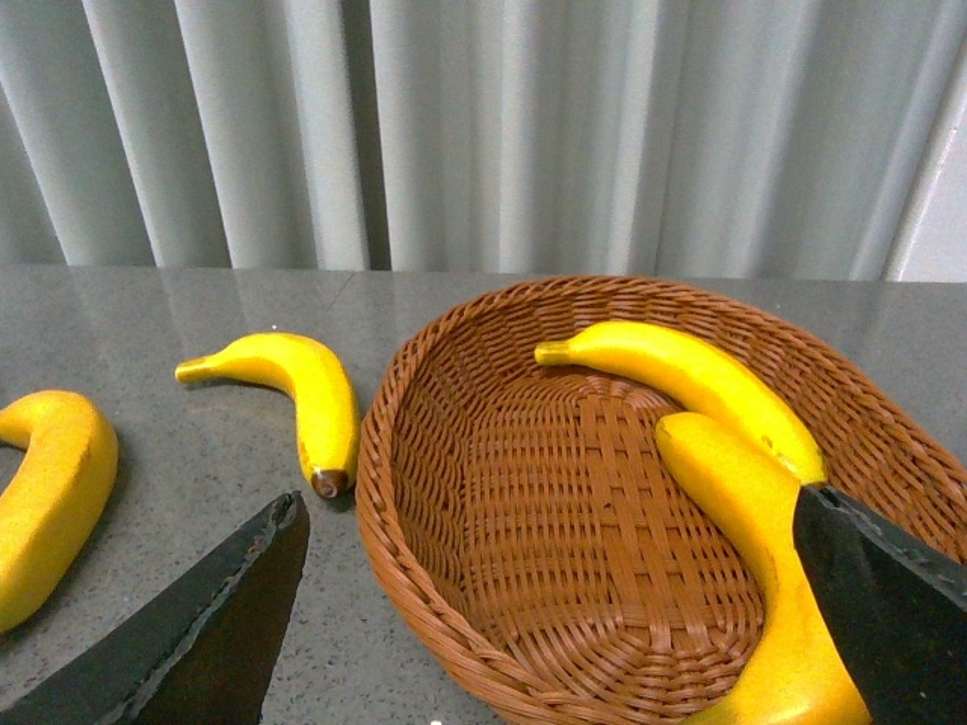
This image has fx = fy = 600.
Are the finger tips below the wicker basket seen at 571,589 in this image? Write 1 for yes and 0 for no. 0.
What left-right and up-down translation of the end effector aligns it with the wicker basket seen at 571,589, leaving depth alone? 3.0 cm to the right and 14.6 cm down should do it.
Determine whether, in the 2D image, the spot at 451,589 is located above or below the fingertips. The spot at 451,589 appears below the fingertips in the 2D image.
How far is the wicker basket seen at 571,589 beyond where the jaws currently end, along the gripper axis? Roughly 10.4 cm.
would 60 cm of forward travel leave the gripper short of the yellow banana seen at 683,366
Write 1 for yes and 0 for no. 0
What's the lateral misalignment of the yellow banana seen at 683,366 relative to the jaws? Looks like 11.4 cm to the right.
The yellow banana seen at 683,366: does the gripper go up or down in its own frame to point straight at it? In the tool frame, pointing straight at the yellow banana seen at 683,366 requires the gripper to move down.
